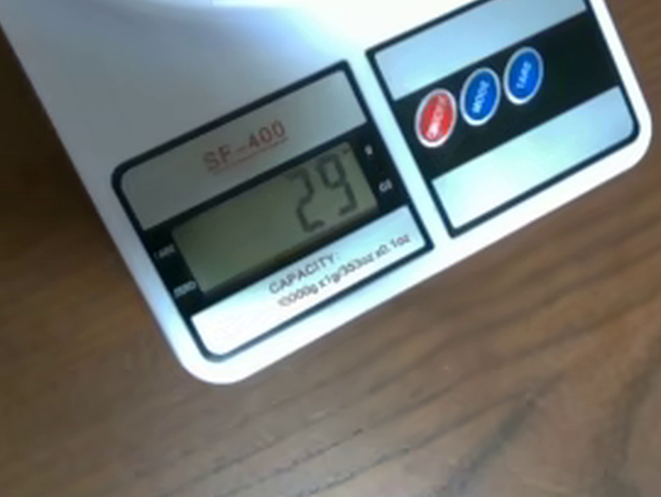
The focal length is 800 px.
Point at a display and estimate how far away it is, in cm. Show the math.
Location: (285, 214)
Endpoints: (186, 264), (363, 175)
Apparent size = √((363 − 186)² + (264 − 175)²) = 198 px
Physical size ≈ 5.1 cm
Distance = focal length × physical size / apparent size = 800 × 5.1 / 198 = 20.6 cm
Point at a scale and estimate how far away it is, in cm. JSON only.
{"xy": [329, 69], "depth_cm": 20.8}
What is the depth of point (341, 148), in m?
0.209
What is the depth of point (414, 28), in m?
0.214
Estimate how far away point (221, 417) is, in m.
0.218
